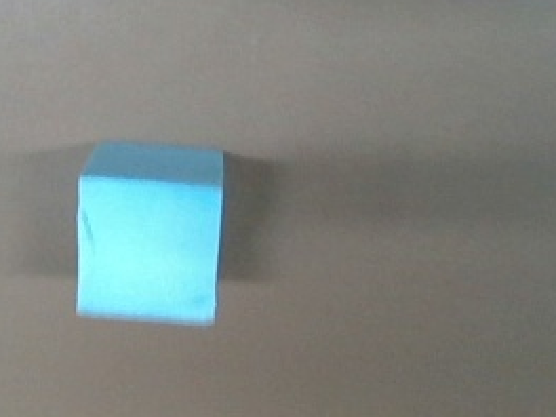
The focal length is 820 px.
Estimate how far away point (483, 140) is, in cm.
37.8
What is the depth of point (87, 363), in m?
0.424
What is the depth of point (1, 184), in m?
0.399
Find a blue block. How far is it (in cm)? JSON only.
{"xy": [148, 220], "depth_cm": 34.3}
